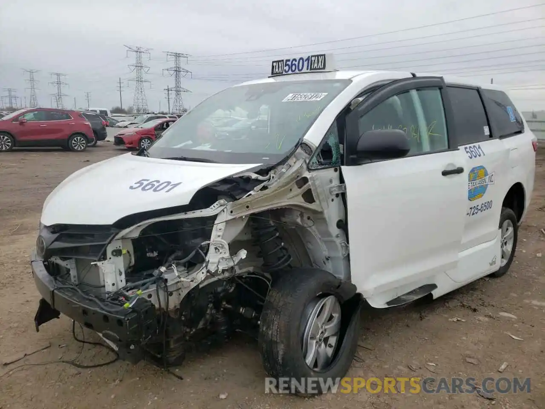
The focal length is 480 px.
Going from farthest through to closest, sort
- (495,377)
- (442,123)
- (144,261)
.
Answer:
(442,123), (495,377), (144,261)

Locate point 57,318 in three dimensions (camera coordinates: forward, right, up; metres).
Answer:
(3.60, -1.62, -0.86)

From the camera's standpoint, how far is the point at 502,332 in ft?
12.5

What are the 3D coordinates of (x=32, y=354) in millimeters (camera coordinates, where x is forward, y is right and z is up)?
(3398, -1707, -1068)

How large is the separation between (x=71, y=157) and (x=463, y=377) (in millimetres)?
15882

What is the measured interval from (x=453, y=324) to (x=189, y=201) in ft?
8.58

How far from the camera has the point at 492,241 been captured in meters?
4.49

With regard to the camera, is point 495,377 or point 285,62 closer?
point 495,377

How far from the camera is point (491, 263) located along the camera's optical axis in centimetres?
449

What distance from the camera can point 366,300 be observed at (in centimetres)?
329

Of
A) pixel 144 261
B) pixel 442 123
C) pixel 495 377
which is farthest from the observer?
pixel 442 123

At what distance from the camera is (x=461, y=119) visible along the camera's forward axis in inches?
164

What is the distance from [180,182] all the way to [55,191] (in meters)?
1.16

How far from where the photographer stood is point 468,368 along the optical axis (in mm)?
3258

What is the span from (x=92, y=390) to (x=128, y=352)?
0.72 meters

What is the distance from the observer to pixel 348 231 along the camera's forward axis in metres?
3.01

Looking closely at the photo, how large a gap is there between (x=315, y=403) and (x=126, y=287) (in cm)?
130

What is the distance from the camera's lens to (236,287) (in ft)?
9.92

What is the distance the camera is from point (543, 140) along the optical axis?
94.7 ft

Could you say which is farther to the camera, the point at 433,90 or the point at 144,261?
the point at 433,90

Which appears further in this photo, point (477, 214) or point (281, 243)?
point (477, 214)

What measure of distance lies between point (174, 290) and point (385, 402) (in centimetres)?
145

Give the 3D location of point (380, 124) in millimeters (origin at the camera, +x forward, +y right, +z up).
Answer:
(3416, 772, 571)
